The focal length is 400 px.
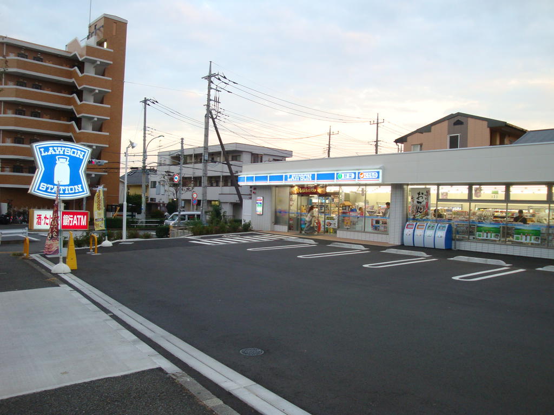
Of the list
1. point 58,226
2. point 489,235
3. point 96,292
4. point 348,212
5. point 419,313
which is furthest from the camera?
point 348,212

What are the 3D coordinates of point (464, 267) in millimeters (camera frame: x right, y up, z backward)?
(6502, -2092, -13805)

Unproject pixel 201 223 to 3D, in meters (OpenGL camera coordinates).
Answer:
(-5.07, -1.07, -26.75)

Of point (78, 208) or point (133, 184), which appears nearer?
point (78, 208)

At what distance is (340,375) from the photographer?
5043mm

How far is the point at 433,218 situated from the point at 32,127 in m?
41.3

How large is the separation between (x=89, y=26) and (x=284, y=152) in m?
31.1

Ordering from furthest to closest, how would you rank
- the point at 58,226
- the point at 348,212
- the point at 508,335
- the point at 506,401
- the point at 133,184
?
the point at 133,184 → the point at 348,212 → the point at 58,226 → the point at 508,335 → the point at 506,401

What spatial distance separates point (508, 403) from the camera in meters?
4.33

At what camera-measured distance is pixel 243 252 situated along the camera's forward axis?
17438mm

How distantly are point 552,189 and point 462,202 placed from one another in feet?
11.5

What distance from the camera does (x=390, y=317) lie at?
770 cm

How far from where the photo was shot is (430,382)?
15.9 feet

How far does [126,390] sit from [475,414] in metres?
3.75

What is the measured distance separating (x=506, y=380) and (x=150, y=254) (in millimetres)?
14365

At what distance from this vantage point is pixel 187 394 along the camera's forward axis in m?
4.45

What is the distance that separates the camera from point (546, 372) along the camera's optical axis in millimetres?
5168

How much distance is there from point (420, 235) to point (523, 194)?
4556 mm

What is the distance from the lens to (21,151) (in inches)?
1626

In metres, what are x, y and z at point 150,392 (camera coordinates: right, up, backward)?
(-1.41, -2.06, -4.43)

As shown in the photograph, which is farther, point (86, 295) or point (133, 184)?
point (133, 184)

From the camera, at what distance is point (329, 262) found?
574 inches

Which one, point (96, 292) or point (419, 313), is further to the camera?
point (96, 292)
